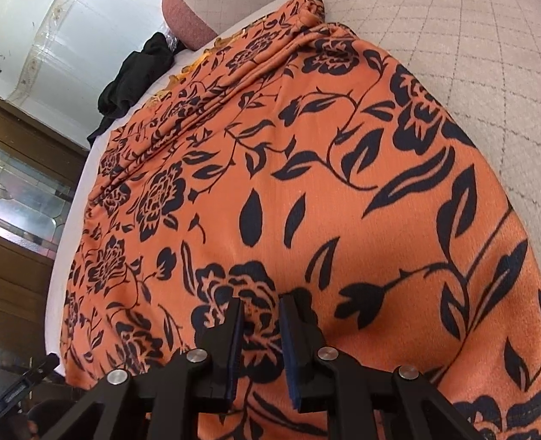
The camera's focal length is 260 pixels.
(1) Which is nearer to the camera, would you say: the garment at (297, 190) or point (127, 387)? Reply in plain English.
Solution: Point (127, 387) is nearer.
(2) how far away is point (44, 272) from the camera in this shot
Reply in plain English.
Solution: 73.0 cm or so.
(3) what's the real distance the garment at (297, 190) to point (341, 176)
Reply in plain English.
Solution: approx 2.6 cm
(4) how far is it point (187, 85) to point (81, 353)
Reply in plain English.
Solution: Best guess: 39.2 cm.
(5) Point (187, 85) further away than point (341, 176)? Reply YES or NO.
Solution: YES
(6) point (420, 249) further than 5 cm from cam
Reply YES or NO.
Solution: YES
